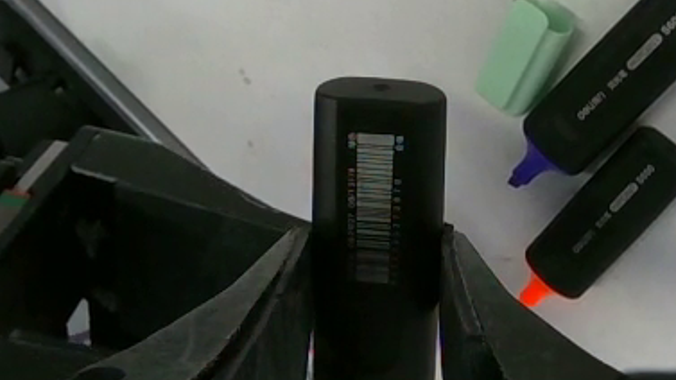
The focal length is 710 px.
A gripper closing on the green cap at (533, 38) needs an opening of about 2.3 cm.
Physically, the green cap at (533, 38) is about 4.1 cm in length.
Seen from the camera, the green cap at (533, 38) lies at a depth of 23.2 cm.
